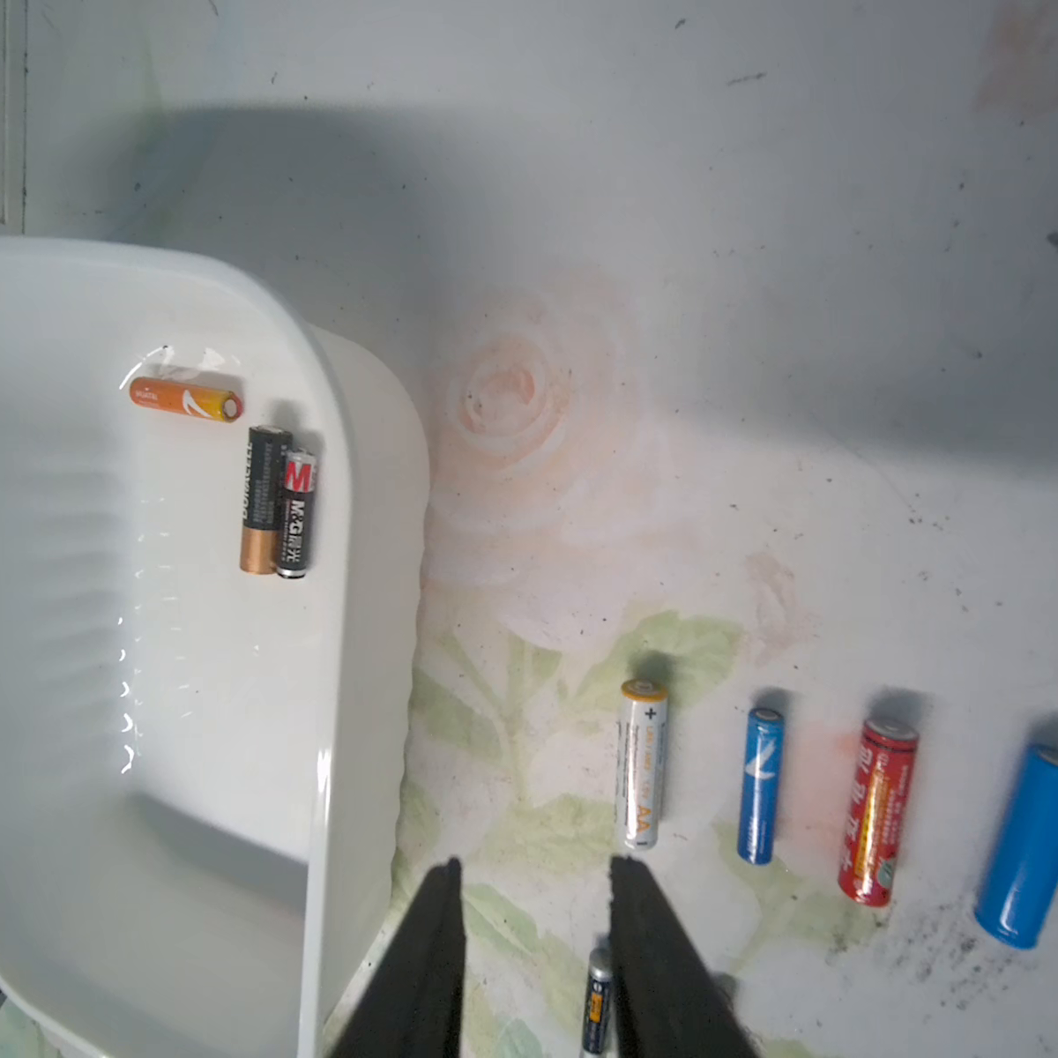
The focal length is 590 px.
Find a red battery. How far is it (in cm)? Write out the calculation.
Position in the image: (886, 740)
Endpoints: (860, 903), (892, 721)
Apparent size = √((892 - 860)² + (903 - 721)²) = 185 px
Actual size ≈ 5.0 cm
Depth = focal length × actual size / apparent size = 590 × 5.0 / 185 = 15.9 cm
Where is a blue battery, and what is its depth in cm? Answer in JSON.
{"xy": [1056, 780], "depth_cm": 14.8}
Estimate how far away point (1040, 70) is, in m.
0.138
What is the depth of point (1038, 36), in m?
0.137
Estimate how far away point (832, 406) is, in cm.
16.1
